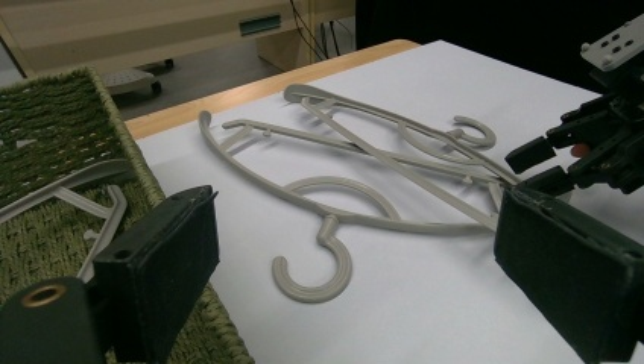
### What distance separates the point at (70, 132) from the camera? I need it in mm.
Around 303 mm.

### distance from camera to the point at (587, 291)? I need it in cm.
It's 7 cm away.

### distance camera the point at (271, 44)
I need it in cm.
The camera is 201 cm from the point at (271, 44).

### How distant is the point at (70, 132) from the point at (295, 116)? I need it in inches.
They're about 10 in apart.

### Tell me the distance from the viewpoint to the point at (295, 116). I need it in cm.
About 45 cm.

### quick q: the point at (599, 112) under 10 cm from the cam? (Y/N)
N.

